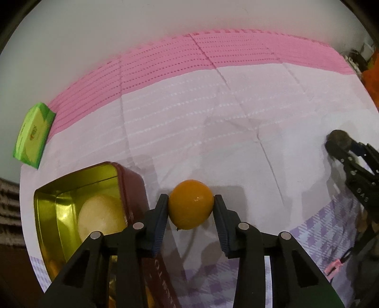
### whether the tablecloth @ [213, 132] is farther from the viewer than the dark red tin @ [132, 190]
(Y/N)
Y

### How distant is the dark red tin @ [132, 190] from the tablecloth @ [213, 132] in millimetres? Leave out the unit.
105

### how far between the point at [67, 199] and the point at [227, 42]
Report lengths in millimetres. Leave out the unit.
407

### Estimate the distance between the camera and the point at [227, 42]. Report lengths in millimetres. Leave out the unit.
222

